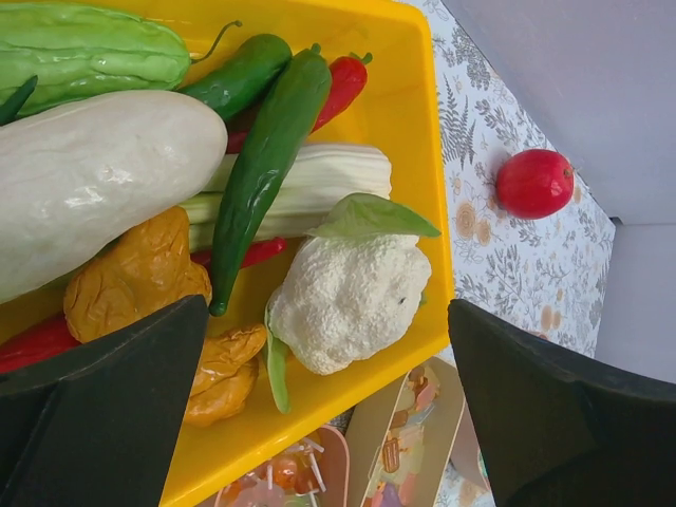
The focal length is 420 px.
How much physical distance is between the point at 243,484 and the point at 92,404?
8.20 inches

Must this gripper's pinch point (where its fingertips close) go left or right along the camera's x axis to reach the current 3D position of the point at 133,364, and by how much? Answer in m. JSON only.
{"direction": "left", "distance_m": 0.045}

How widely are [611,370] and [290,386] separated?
0.207m

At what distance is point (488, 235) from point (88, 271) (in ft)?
1.377

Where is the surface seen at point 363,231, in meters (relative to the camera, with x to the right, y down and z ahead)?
(0.017, -0.013, 0.208)

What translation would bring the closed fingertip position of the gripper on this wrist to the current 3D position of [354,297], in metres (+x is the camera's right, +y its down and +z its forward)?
(0.015, 0.004, 0.077)

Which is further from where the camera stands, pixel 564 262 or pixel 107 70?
pixel 564 262

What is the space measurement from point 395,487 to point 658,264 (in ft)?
2.329

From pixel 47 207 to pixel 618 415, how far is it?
0.158m

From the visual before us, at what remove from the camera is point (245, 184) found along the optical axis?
0.687 ft

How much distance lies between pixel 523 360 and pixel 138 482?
0.095 metres

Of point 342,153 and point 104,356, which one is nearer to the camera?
point 104,356

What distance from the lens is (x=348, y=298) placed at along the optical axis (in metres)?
0.227

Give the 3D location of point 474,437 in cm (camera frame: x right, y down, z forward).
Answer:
(14.8, 18.4, 42.0)

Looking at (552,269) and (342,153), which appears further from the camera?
(552,269)

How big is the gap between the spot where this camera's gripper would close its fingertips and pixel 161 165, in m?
0.082

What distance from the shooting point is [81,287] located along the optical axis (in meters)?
0.167

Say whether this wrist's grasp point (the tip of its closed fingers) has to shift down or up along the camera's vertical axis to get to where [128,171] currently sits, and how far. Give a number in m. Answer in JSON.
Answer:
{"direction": "up", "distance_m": 0.049}

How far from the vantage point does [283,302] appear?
9.53 inches

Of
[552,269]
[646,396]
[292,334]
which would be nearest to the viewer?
[646,396]

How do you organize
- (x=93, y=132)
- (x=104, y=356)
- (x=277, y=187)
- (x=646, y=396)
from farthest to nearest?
(x=277, y=187) → (x=93, y=132) → (x=104, y=356) → (x=646, y=396)

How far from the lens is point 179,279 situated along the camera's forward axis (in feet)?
0.648

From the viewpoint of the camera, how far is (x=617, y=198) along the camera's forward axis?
72.2 cm

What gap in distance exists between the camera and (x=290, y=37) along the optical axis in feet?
0.829

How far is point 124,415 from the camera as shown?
92 mm

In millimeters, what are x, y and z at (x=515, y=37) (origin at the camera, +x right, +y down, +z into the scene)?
(198, -234, 436)

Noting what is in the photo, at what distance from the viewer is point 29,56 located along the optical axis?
6.17 inches
